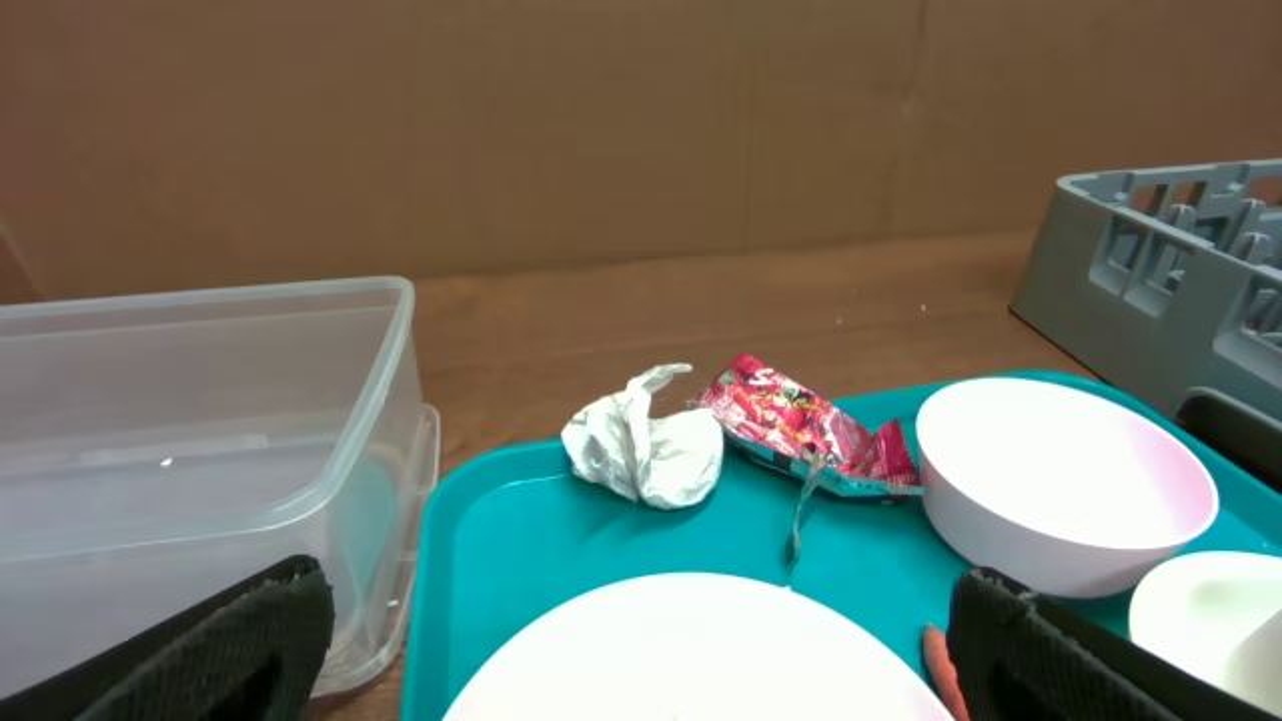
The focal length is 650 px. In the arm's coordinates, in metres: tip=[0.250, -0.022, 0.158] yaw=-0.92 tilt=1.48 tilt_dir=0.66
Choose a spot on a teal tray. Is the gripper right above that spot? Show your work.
Teal tray: at (535, 537)
Where the gripper would land: below the image
Error right in the image ≈ -0.056 m
Error up in the image ≈ 0.169 m
Image right, in the arm's axes = (cos(yaw), sin(yaw)) = (cos(-0.92), sin(-0.92)) = (0.606, -0.796)
Image up, in the arm's axes = (-sin(yaw), cos(yaw)) = (0.796, 0.606)
Move = error right × image right + error up × image up = -0.056 × (0.606, -0.796) + 0.169 × (0.796, 0.606) = (0.101, 0.147) m
Target = tip + move = (0.250, -0.022) + (0.101, 0.147) = (0.351, 0.125) m
Distance to move = √(0.101² + 0.147²) = 0.178 m
Lined up (within 0.02 m)? 0.178 ≥ 0.02, so no
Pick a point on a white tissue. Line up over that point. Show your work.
White tissue: at (652, 459)
Where the gripper would land: below the image
Error right in the image ≈ 0.002 m
Error up in the image ≈ 0.191 m
Image right, in the arm's axes = (cos(yaw), sin(yaw)) = (cos(-0.92), sin(-0.92)) = (0.606, -0.796)
Image up, in the arm's axes = (-sin(yaw), cos(yaw)) = (0.796, 0.606)
Move = error right × image right + error up × image up = 0.002 × (0.606, -0.796) + 0.191 × (0.796, 0.606) = (0.153, 0.114) m
Target = tip + move = (0.250, -0.022) + (0.153, 0.114) = (0.403, 0.092) m
Distance to move = √(0.153² + 0.114²) = 0.191 m
Lined up before moving (within 0.02 m)? 0.191 ≥ 0.02, so no
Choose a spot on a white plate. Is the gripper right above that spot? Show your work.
White plate: at (688, 647)
Where the gripper would land: below the image
Error right in the image ≈ 0.016 m
Error up in the image ≈ 0.100 m
Image right, in the arm's axes = (cos(yaw), sin(yaw)) = (cos(-0.92), sin(-0.92)) = (0.606, -0.796)
Image up, in the arm's axes = (-sin(yaw), cos(yaw)) = (0.796, 0.606)
Move = error right × image right + error up × image up = 0.016 × (0.606, -0.796) + 0.100 × (0.796, 0.606) = (0.089, 0.048) m
Target = tip + move = (0.250, -0.022) + (0.089, 0.048) = (0.339, 0.026) m
Distance to move = √(0.089² + 0.048²) = 0.101 m
Lined up (within 0.02 m)? 0.101 ≥ 0.02, so no
